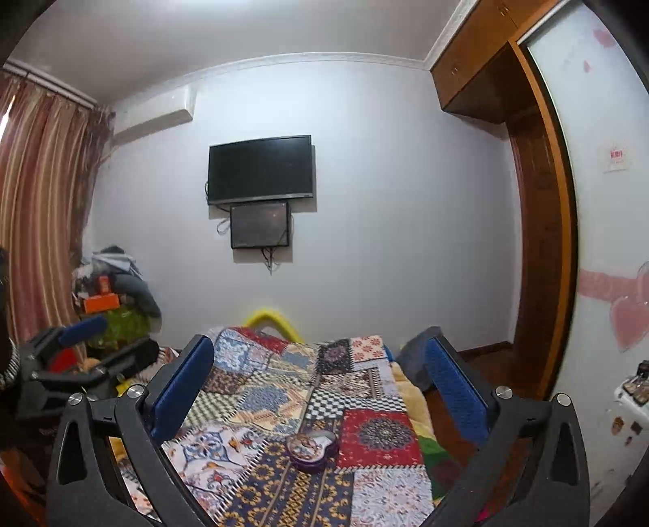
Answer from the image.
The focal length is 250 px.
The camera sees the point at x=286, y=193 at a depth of 1.54 meters.
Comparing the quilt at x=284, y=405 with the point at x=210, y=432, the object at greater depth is the quilt at x=284, y=405.
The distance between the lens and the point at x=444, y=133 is 1.55 meters.
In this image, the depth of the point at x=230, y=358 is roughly 0.81 meters.
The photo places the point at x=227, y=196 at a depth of 1.54 meters.
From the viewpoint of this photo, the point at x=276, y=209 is 1.55 meters away.
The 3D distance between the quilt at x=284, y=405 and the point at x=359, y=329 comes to 1.21 meters.
